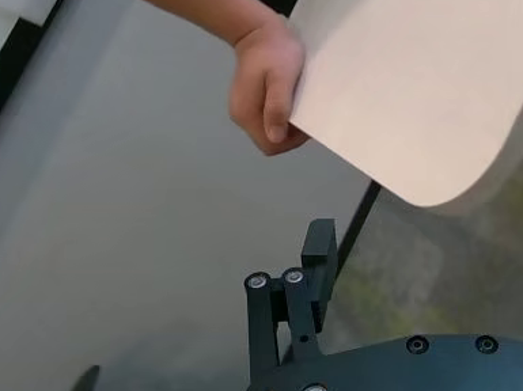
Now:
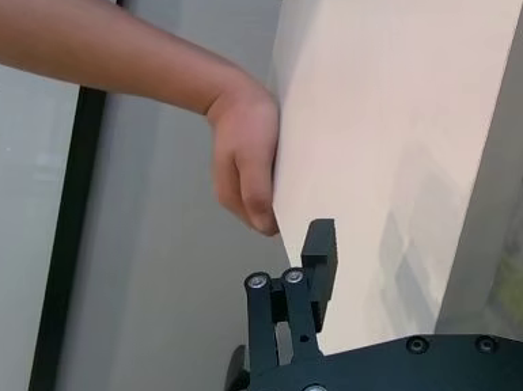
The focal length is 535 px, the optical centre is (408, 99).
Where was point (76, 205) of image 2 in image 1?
out of view
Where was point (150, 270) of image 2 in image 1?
[9, 266]
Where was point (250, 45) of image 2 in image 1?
[190, 53]
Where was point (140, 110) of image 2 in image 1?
[58, 90]
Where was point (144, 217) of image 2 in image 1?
[24, 205]
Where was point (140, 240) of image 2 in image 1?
[10, 230]
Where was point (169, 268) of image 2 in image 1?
[33, 267]
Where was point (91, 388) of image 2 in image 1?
out of view
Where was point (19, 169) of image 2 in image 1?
out of view
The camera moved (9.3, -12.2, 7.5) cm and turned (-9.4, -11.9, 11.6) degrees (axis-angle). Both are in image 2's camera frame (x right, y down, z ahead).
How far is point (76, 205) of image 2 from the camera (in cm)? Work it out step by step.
Same point in image 1: out of view, so can't triangulate
Depth by eye: about 124.7 cm
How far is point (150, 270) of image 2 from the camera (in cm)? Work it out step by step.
Same point in image 1: (9, 266)
Lens distortion: small
With the camera's turn undone = (9, 266) rotated by (9.4, 11.9, -11.6) degrees = (198, 215)
Shift in y = 215 - 270 = -55 px
Pixels from centre = 215 - 99 = 116 px
Depth = (focal length * move down - pixels from centre * move ahead) / shift = (535 * (-12.2) - 116 * 7.5) / (-55) = (-6527 - 870) / (-55) = -7397 / (-55) = 134.5 cm
